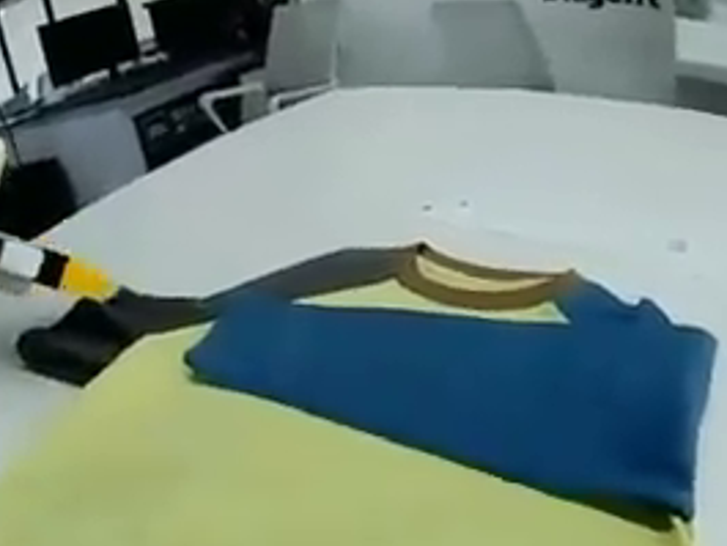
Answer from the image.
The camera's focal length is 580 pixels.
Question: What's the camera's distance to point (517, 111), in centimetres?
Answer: 87

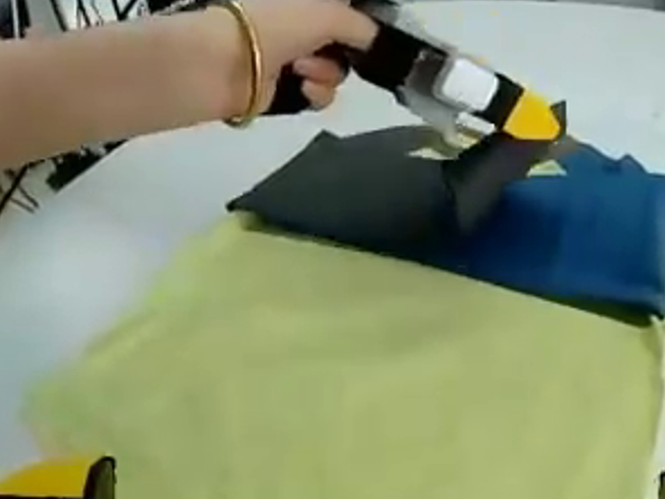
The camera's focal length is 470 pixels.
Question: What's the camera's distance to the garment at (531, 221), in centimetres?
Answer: 30

